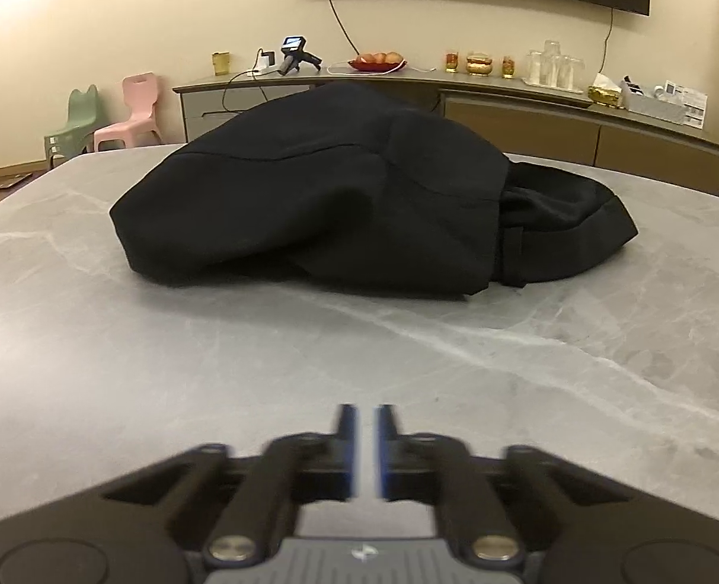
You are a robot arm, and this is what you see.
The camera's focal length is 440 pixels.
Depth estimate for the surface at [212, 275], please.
325 mm.
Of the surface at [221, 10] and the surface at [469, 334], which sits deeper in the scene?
The surface at [221, 10].
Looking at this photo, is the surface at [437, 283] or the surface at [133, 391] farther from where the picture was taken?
The surface at [437, 283].
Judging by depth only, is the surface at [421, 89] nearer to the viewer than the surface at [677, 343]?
Nope.
